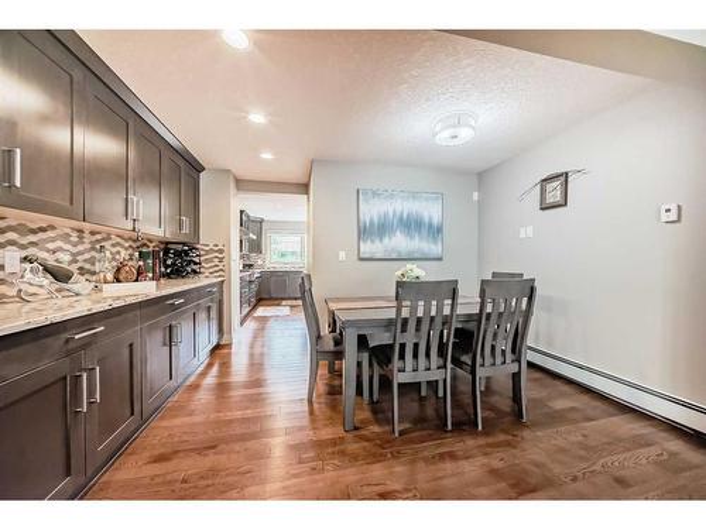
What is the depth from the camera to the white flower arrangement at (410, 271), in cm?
266.8
